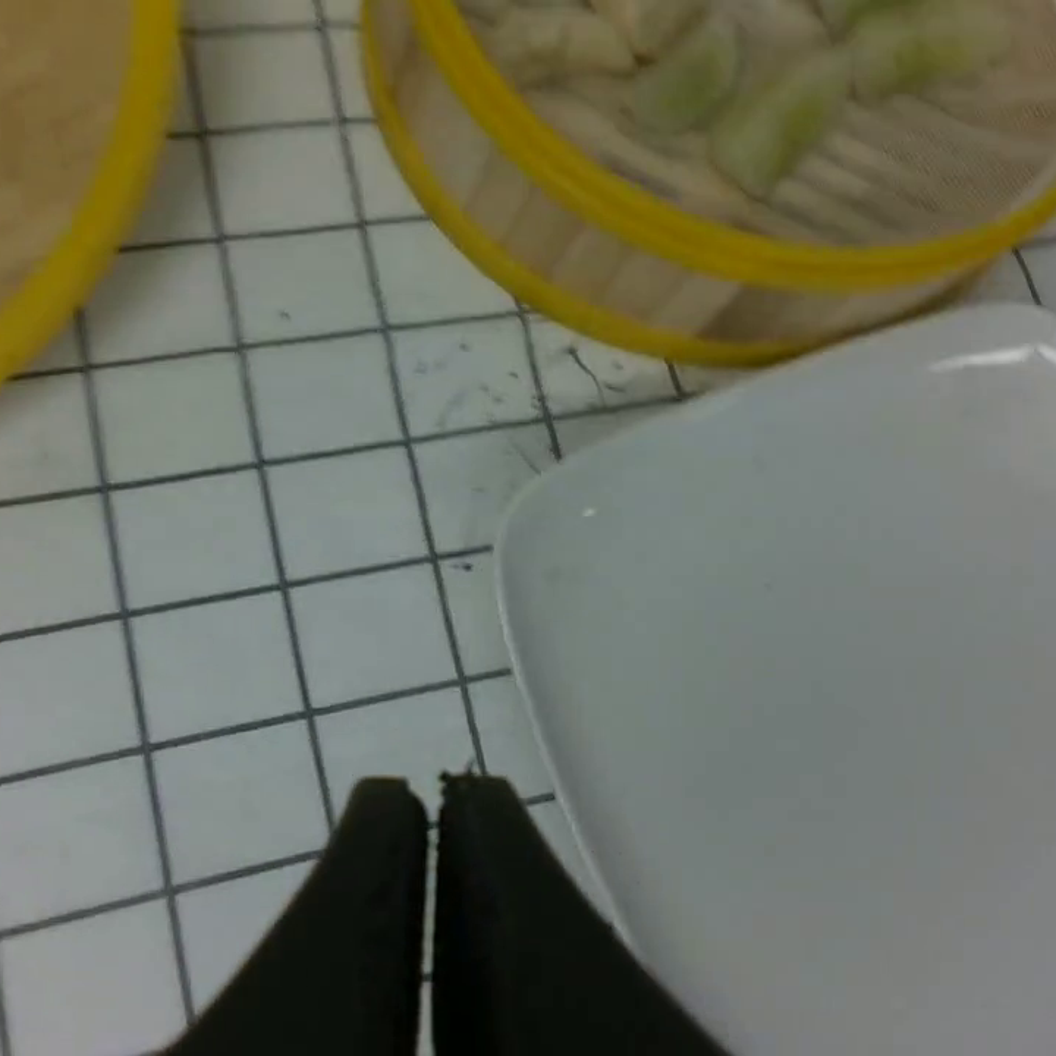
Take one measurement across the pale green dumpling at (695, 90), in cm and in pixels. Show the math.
True size ~ 2.5 cm
Endpoints: (667, 53), (713, 112)
Apparent size = sqrt((713 - 667)**2 + (112 - 53)**2) = 75 px
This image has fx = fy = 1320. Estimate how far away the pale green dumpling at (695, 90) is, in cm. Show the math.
Depth = focal length * true size / apparent size = 1320 * 2.5 / 75 = 44.0 cm
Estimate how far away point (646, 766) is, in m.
0.40
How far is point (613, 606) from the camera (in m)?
0.41
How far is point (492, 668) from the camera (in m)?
0.40
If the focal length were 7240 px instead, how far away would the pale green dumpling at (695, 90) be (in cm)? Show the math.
Depth = focal length * true size / apparent size = 7240 * 2.5 / 75 = 241.3 cm
